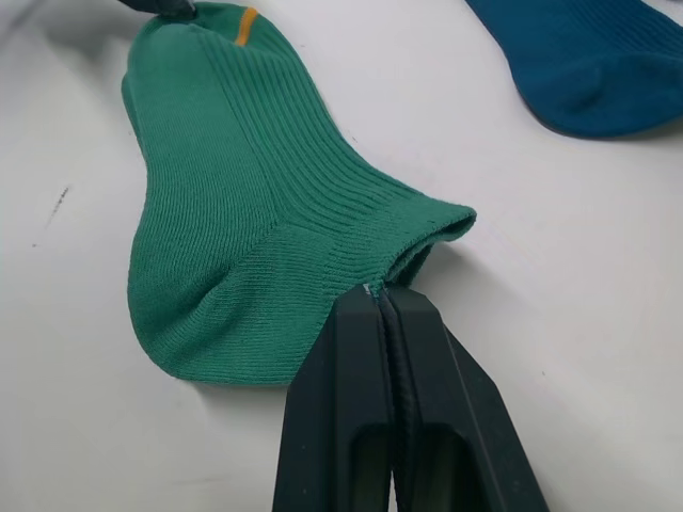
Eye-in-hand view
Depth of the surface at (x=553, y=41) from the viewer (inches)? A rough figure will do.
7 in
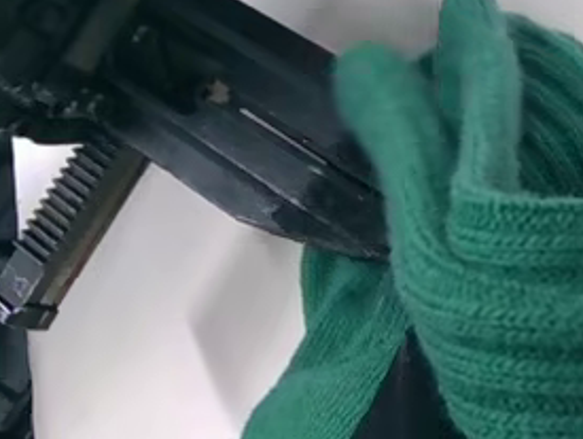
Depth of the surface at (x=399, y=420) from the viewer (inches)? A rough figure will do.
3 in
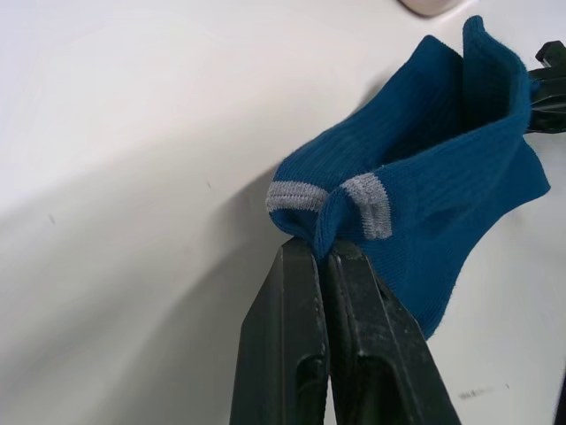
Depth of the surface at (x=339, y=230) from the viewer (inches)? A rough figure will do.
4 in
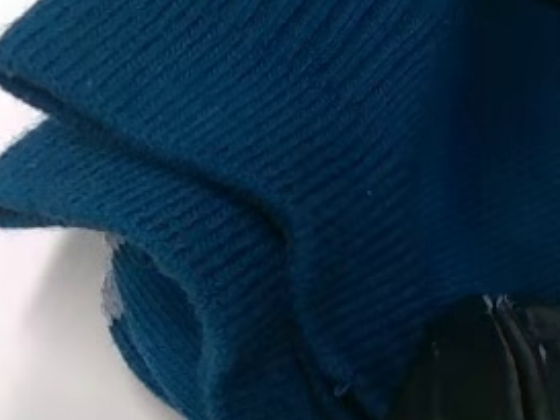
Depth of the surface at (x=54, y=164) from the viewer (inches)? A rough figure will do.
3 in
